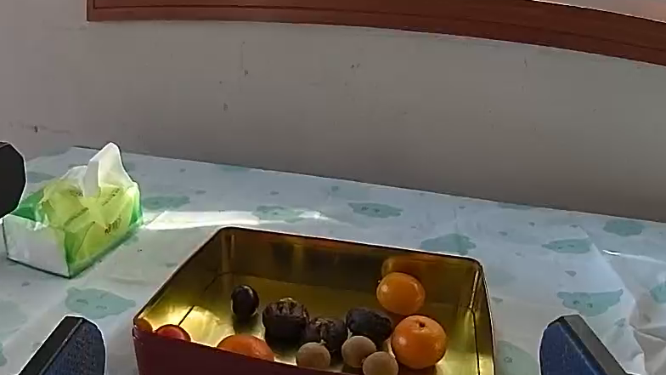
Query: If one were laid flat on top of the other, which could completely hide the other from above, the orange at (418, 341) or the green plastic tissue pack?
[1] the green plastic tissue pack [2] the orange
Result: [1]
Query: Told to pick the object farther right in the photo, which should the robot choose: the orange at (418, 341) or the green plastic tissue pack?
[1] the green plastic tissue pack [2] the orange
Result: [2]
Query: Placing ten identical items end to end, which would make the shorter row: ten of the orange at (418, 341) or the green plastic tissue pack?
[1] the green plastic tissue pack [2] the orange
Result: [2]
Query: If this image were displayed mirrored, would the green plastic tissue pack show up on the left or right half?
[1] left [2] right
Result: [2]
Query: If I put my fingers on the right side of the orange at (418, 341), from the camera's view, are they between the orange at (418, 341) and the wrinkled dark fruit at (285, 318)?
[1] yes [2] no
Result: [2]
